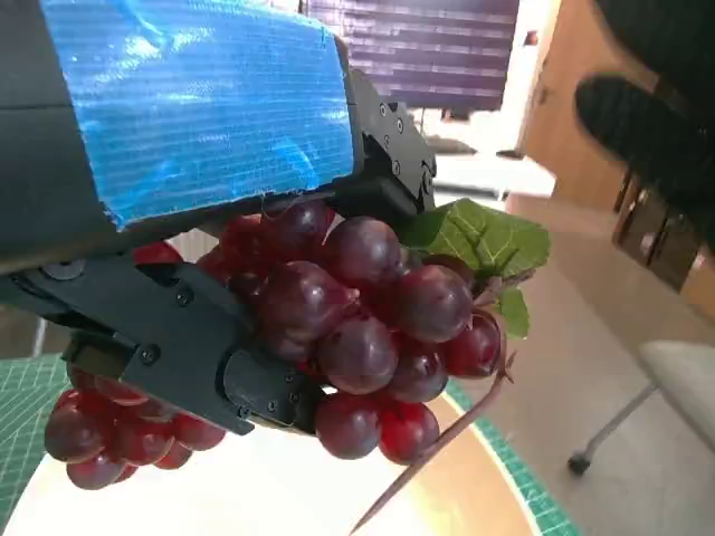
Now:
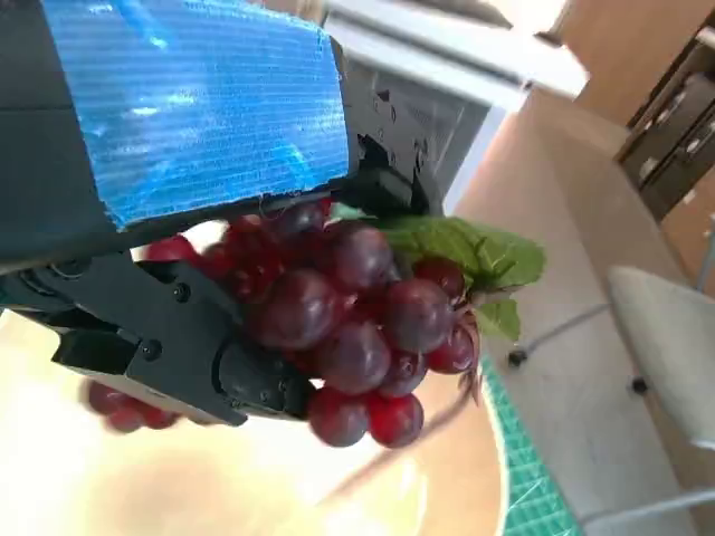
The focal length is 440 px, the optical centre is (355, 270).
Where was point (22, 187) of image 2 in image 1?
on the gripper
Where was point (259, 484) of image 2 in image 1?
out of view
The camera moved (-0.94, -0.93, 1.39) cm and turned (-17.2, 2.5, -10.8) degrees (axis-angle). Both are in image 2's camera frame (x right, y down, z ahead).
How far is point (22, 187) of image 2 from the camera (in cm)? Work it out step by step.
Same point in image 1: it moves with the camera, so can't triangulate
Depth by eye ≈ 5.0 cm
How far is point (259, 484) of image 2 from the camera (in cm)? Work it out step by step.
Same point in image 1: out of view, so can't triangulate
Depth by eye ≈ 22.6 cm
